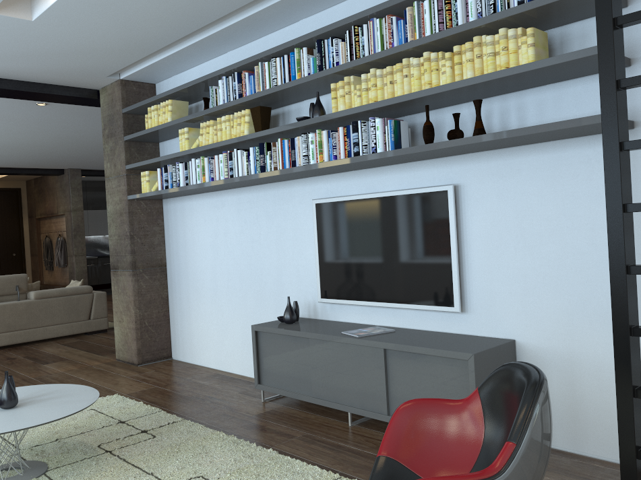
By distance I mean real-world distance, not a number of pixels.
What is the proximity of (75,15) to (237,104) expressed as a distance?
52.3 inches

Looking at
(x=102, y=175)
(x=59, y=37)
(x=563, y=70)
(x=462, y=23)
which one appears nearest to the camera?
(x=563, y=70)

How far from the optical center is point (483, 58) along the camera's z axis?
10.7ft

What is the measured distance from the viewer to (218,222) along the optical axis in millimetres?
5735

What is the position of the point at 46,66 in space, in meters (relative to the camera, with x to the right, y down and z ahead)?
(-2.57, -1.63, 5.59)

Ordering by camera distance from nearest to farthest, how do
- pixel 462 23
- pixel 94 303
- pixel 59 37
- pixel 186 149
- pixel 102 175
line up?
pixel 462 23 < pixel 59 37 < pixel 186 149 < pixel 94 303 < pixel 102 175

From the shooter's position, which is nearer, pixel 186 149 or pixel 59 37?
pixel 59 37

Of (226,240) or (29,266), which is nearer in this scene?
(226,240)

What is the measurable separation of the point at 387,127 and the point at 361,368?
155 cm

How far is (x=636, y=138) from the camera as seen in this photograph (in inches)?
118

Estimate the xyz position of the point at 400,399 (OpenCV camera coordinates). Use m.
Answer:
(0.49, 0.98, 3.68)

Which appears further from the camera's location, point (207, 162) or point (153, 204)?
point (153, 204)

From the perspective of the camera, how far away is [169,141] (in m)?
6.32

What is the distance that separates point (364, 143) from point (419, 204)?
543mm

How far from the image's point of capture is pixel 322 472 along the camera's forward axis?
323 cm

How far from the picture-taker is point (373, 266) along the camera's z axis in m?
4.26

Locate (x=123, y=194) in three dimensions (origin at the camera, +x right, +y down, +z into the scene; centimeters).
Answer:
(-207, -48, 627)

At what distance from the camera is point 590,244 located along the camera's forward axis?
320 cm

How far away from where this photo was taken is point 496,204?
3589mm

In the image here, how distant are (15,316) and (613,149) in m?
7.56

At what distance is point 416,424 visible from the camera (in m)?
2.32

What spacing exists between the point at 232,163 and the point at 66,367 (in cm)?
316

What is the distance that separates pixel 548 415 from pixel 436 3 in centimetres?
247
